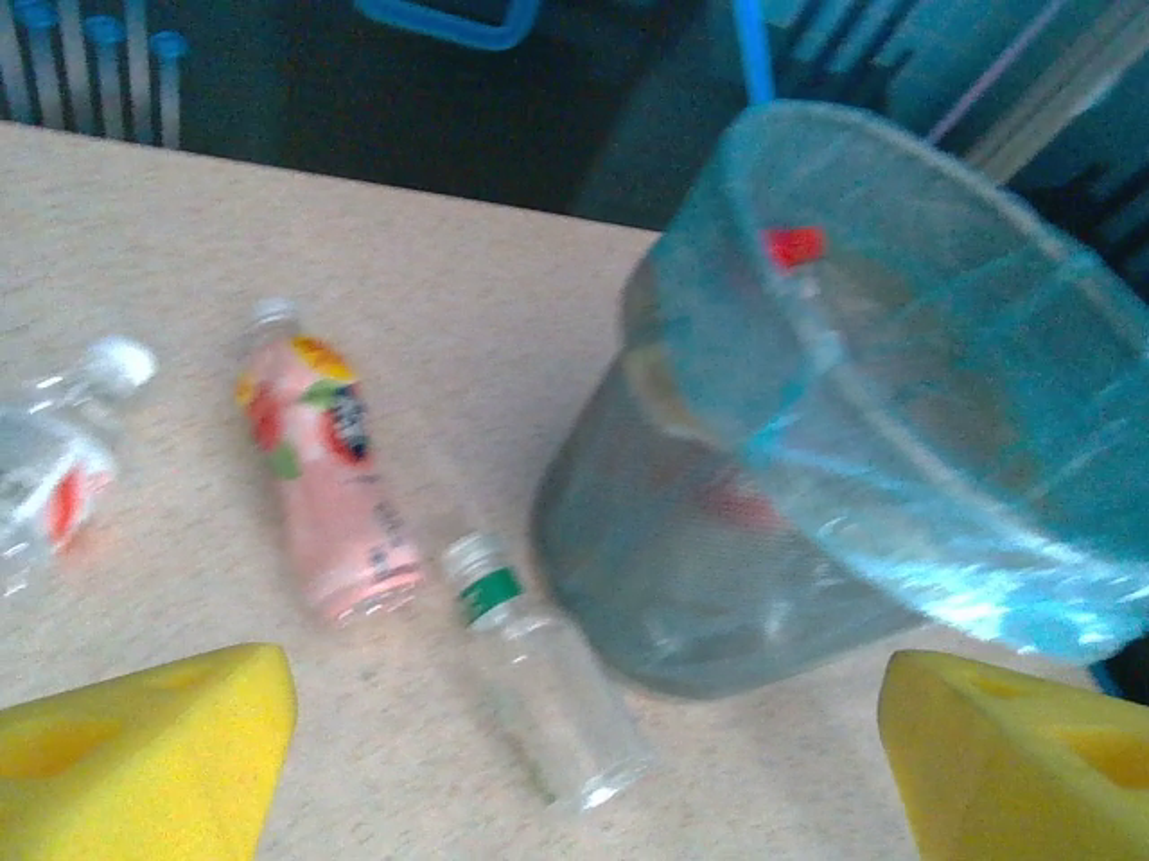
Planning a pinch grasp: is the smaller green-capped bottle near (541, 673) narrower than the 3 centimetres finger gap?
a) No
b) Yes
a
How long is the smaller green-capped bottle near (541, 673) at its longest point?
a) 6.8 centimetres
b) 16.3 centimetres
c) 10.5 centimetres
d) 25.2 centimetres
b
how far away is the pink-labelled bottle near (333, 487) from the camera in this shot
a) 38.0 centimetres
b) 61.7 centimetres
a
